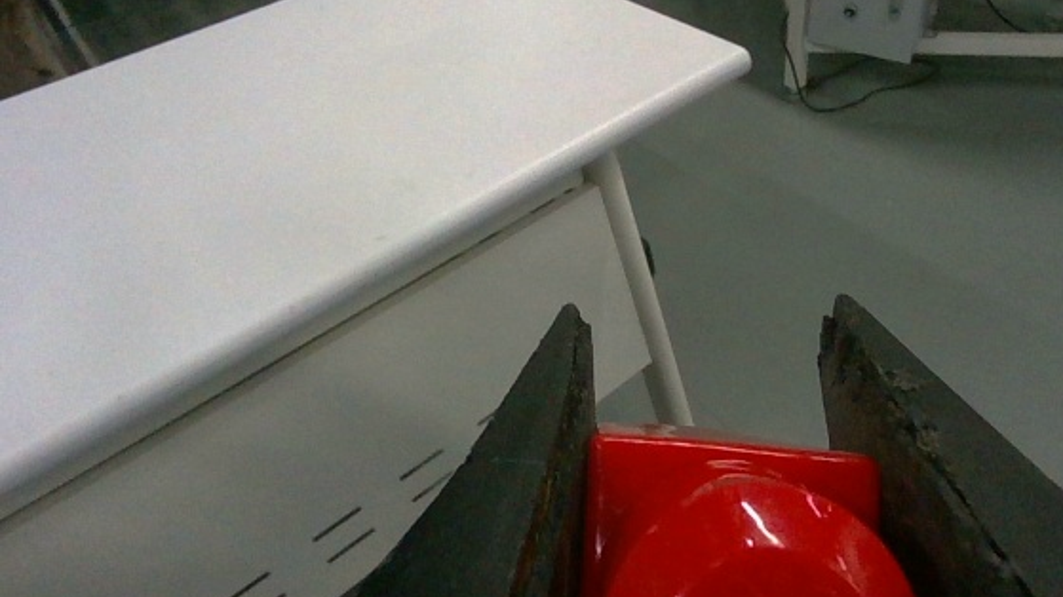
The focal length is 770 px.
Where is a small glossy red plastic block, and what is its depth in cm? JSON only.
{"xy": [740, 550], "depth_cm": 6.6}
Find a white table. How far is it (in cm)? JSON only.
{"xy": [286, 141], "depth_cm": 65.0}
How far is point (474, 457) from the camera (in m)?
0.073
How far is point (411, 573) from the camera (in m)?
0.062
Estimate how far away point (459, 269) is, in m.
0.638
